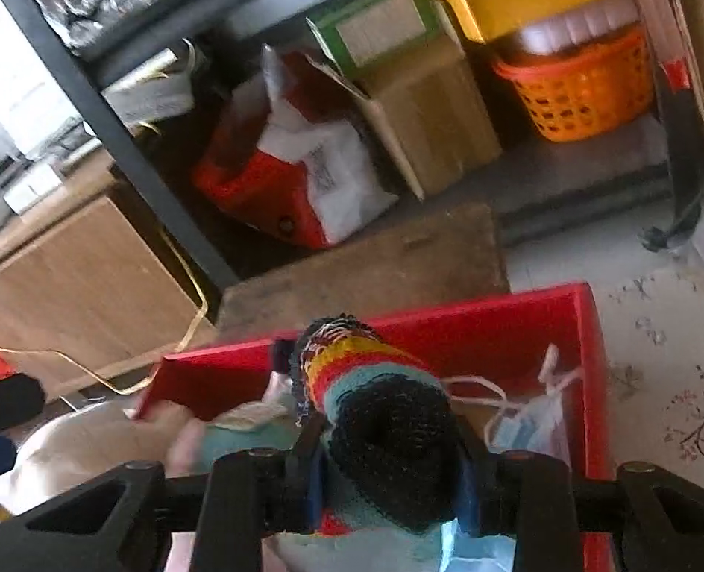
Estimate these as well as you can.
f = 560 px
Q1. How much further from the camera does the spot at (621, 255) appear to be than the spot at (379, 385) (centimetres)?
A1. 52.7 cm.

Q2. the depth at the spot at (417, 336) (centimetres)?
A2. 28.6 cm.

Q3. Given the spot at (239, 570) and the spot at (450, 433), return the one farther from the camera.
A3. The spot at (450, 433).

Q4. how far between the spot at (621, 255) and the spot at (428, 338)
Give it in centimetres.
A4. 46.9 cm.

